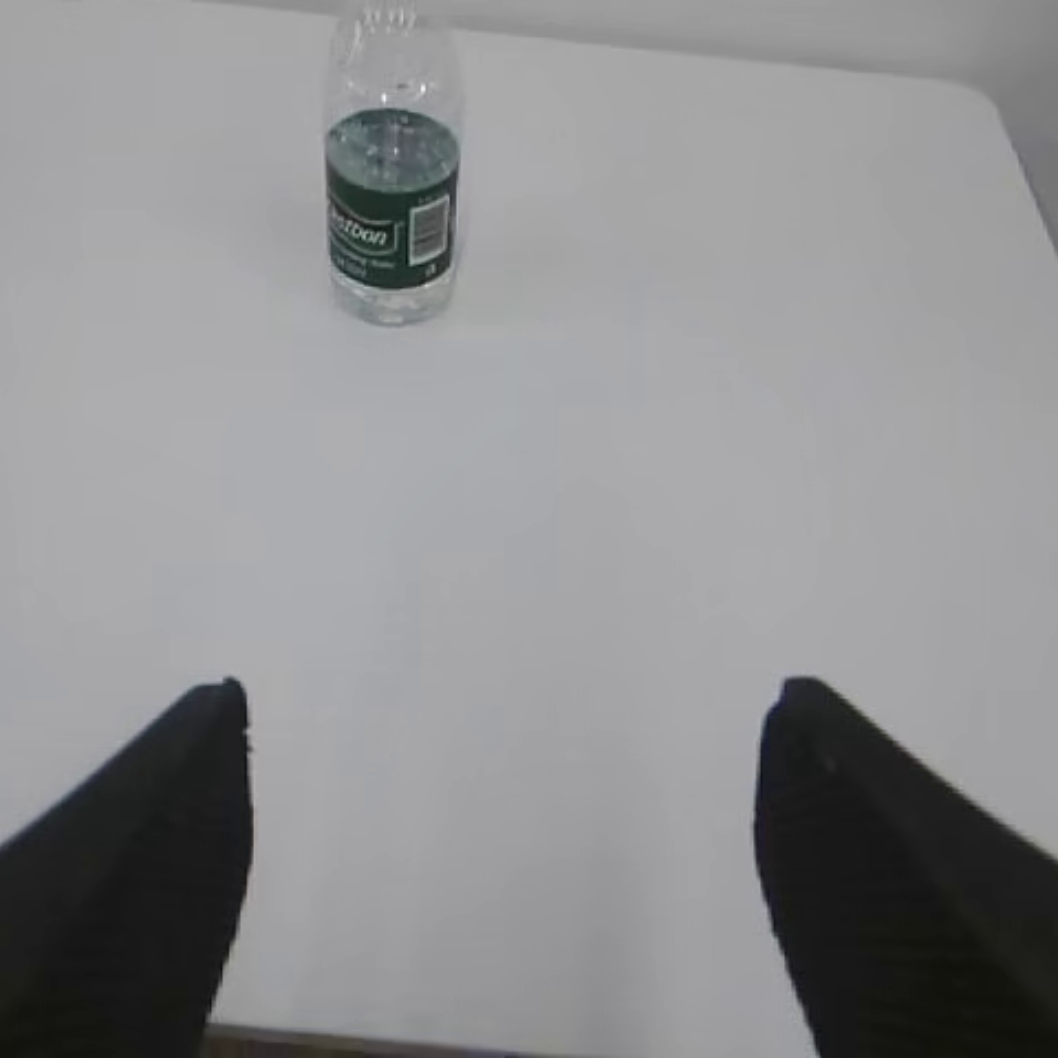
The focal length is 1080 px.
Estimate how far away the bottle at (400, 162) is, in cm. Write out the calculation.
Physical size ≈ 5.5 cm
Edges: (327, 162), (459, 162)
Size in pixels = 459 − 327 = 132 px
Distance from the camera = focal length × physical size / size in pixels = 1080 × 5.5 / 132 = 45.0 cm
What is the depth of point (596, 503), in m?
0.457
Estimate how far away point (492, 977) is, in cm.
33.1
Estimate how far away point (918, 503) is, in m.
0.475
